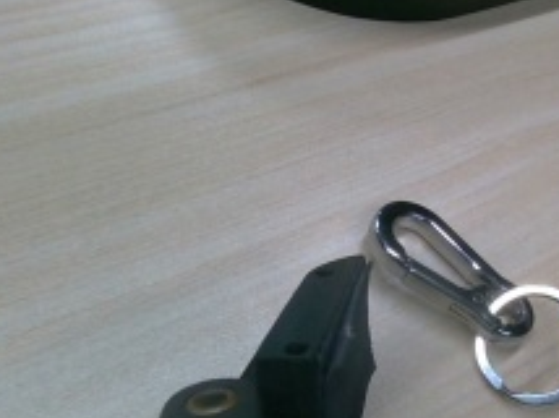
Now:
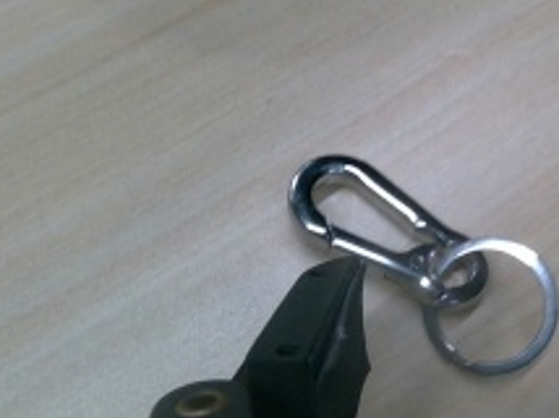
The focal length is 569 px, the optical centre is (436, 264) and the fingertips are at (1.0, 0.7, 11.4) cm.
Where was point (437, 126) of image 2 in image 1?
[487, 196]
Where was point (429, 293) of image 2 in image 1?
[487, 327]
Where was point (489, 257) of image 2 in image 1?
[535, 303]
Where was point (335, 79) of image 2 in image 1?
[406, 144]
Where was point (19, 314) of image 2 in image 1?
[103, 299]
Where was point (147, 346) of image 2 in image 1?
[224, 345]
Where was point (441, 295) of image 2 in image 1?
[497, 329]
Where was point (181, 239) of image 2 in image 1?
[265, 253]
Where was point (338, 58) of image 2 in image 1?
[409, 129]
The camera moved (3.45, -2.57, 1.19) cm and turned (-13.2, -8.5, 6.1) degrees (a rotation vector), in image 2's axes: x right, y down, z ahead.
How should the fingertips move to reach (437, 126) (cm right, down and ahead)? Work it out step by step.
Same point in image 1: (487, 196)
Lens distortion: small
Corrected for the turn = (487, 196) rotated by (13.2, 8.5, -6.1) degrees = (564, 43)
Shift in x = 564 - 437 = 127 px
Pixels from centre = 564 - 436 = 128 px
Depth = (focal length × move right - pixels from centre × move ahead) / shift = (569 × 3.45 - 128 × 1.19) / 127 = (1963.05 - 152.32) / 127 = 1810.73 / 127 = 14.3 cm
Right of the camera = (x - centre x) × depth / focal length = (437 - 436) × 14.3 / 569 = 0.0 cm
Down from the camera = (y - centre y) × depth / focal length = (126 - 264) × 14.3 / 569 = -3.5 cm
From the fingertips = (right, down, depth) - fingertips = (0.0, -3.5, 14.3) - (1.0, 0.7, 11.4) = (-1.0, -4.2, 2.9) cm
Would closing now pinch that exact spot? no
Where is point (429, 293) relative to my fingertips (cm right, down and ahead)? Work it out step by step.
Same point in image 1: (487, 327)
Lens distortion: small
Corrected for the turn = (487, 327) rotated by (13.2, 8.5, -6.1) degrees = (574, 185)
Shift in x = 574 - 429 = 145 px
Pixels from centre = 574 - 436 = 138 px
Depth = (focal length × move right - pixels from centre × move ahead) / shift = (569 × 3.45 - 138 × 1.19) / 145 = (1963.05 - 164.22) / 145 = 1798.83 / 145 = 12.4 cm
Right of the camera = (x - centre x) × depth / focal length = (429 - 436) × 12.4 / 569 = -0.2 cm
Down from the camera = (y - centre y) × depth / focal length = (293 - 264) × 12.4 / 569 = 0.6 cm
From the fingertips = (right, down, depth) - fingertips = (-0.2, 0.6, 12.4) - (1.0, 0.7, 11.4) = (-1.2, -0.1, 1.0) cm
Would closing now pinch that exact spot? maybe
